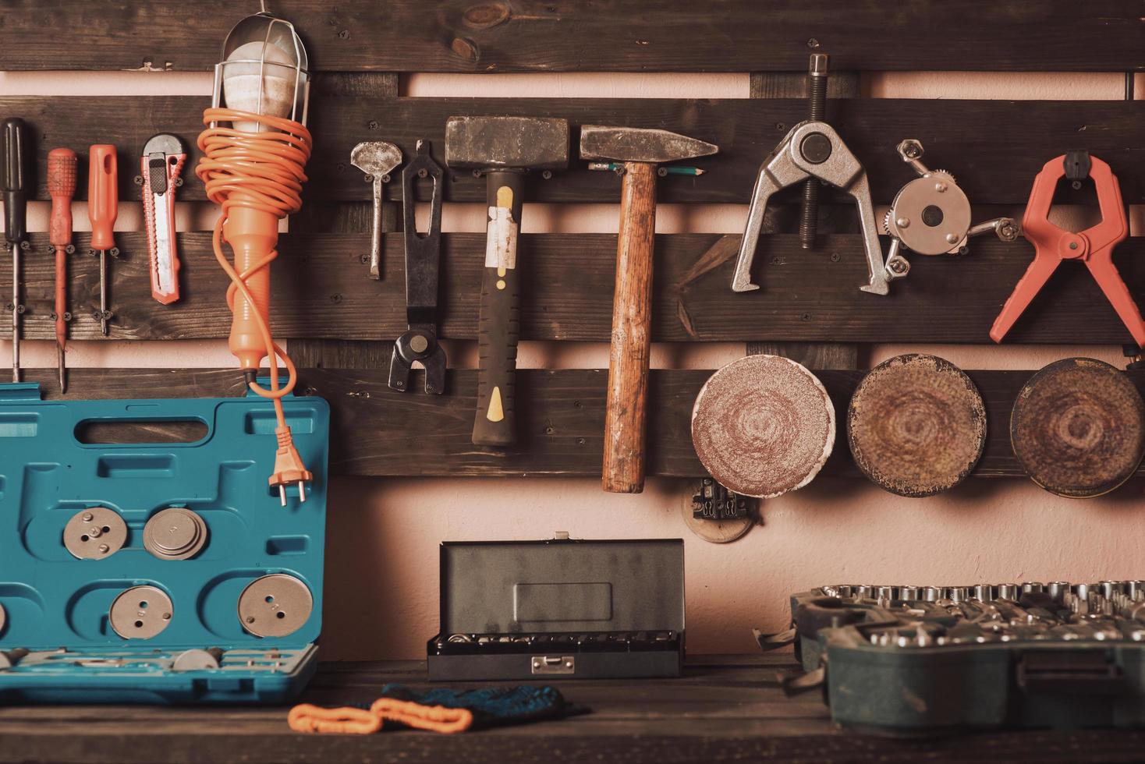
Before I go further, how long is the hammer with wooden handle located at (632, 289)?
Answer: 0.31 m
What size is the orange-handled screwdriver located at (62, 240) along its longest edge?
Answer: 0.21 m
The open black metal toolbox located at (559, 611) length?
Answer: 0.20 m
